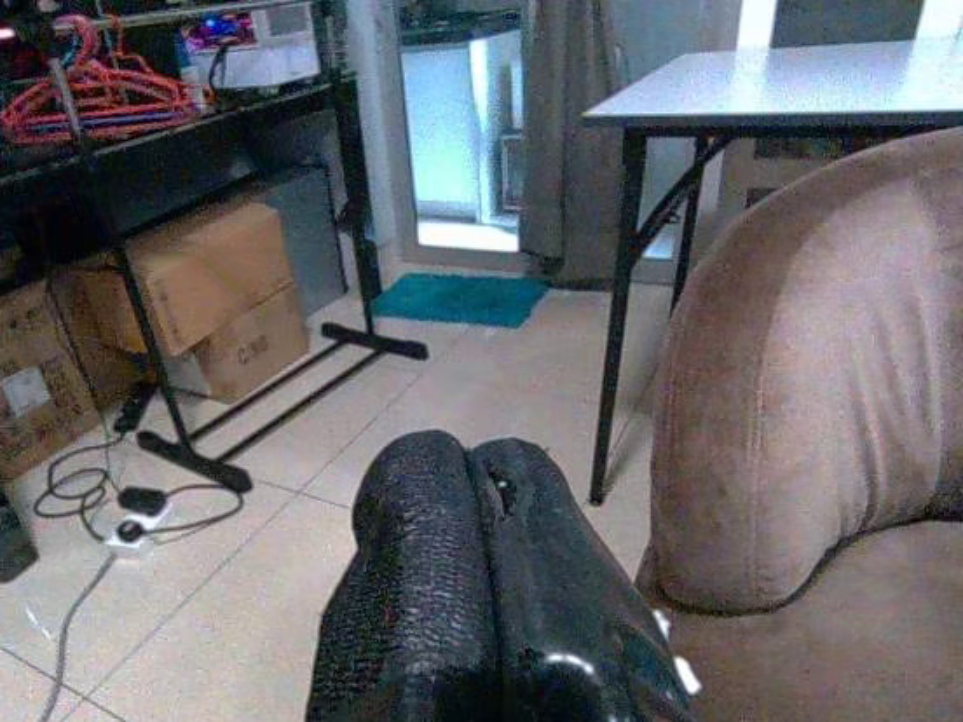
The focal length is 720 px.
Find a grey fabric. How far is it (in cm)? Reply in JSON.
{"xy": [810, 431], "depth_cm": 60.3}
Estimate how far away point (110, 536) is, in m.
1.345
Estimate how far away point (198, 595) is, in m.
1.248
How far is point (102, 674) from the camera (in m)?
1.129
